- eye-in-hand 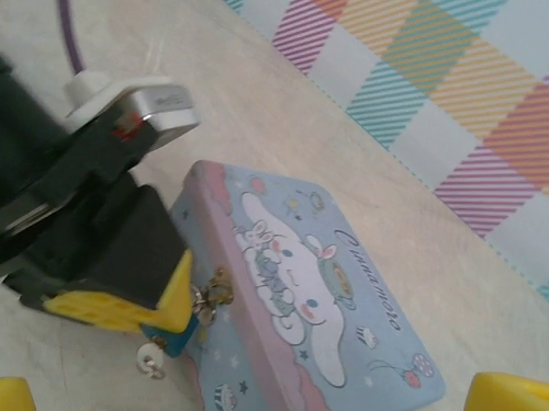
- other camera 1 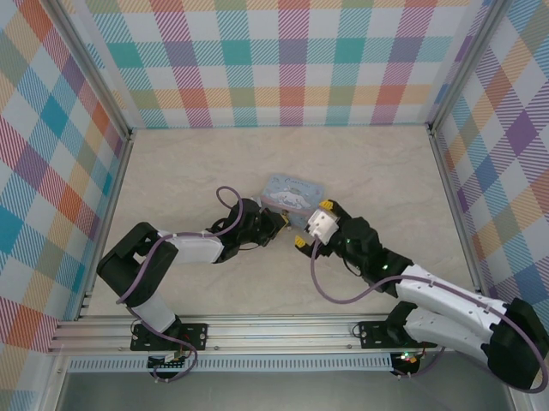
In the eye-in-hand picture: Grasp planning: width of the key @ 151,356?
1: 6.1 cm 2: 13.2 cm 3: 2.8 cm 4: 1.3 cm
4
